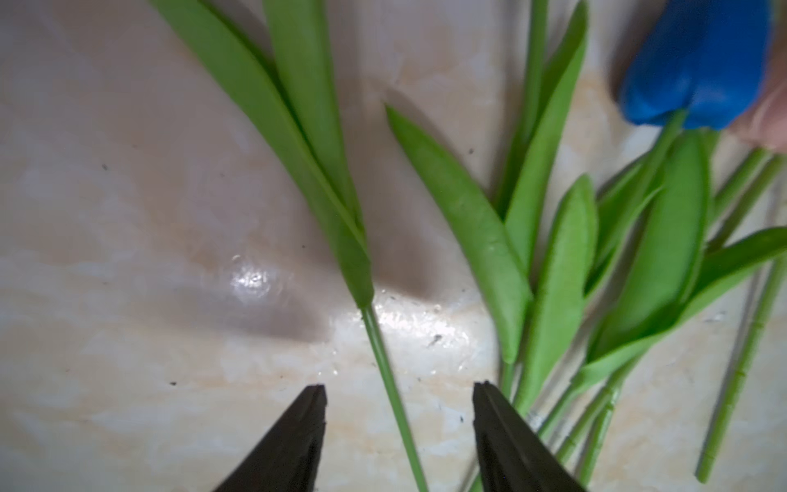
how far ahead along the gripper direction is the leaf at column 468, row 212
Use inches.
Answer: 1.2 inches
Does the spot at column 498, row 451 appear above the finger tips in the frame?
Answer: No
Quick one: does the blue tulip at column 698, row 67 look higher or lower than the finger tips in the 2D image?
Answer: Higher
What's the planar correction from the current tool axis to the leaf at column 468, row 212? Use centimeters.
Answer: Right 2.5 centimeters; up 5.2 centimeters
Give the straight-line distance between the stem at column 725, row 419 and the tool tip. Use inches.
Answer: 9.8 inches
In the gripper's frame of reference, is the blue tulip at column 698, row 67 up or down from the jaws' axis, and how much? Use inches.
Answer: Up 3.7 inches
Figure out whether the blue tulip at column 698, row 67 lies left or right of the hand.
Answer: Right
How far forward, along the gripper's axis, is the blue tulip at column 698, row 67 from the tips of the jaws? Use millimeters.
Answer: 34 millimeters
